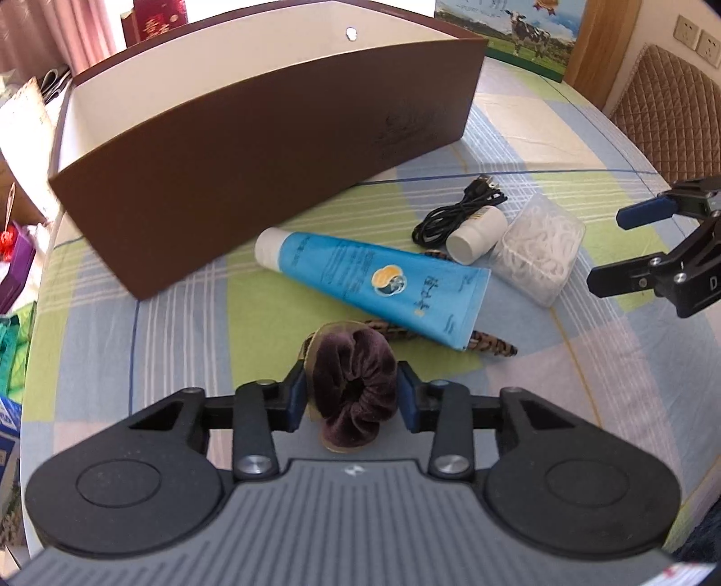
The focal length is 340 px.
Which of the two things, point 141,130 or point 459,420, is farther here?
point 141,130

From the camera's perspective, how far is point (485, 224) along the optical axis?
215mm

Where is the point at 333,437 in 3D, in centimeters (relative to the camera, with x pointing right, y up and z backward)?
(-1.0, -5.9, -13.0)

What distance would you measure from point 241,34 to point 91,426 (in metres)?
0.411

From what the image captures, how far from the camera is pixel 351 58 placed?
0.158 m

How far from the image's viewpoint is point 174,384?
18.2 centimetres

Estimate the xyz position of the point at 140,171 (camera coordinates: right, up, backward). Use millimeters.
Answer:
(-111, 63, -135)

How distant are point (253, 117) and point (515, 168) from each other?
0.867 feet

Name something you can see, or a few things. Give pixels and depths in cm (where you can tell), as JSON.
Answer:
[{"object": "black cable", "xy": [455, 212]}, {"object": "dark purple velvet scrunchie", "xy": [352, 377], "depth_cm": 13.2}, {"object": "checked tablecloth", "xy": [180, 325], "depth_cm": 20.2}, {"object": "big brown box", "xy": [253, 149], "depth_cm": 17.0}, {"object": "blue tube", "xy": [374, 282], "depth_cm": 18.0}, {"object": "spotted hair band", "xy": [489, 345]}]

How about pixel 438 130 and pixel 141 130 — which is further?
pixel 438 130

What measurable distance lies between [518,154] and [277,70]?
280mm

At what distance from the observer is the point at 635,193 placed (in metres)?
0.294

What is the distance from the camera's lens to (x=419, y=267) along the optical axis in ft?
0.581

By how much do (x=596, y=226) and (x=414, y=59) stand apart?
23.1 cm

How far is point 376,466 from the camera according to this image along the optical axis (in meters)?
0.062

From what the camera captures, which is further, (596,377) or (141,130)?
(596,377)

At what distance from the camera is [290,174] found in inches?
7.97

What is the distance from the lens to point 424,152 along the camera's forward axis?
267 mm
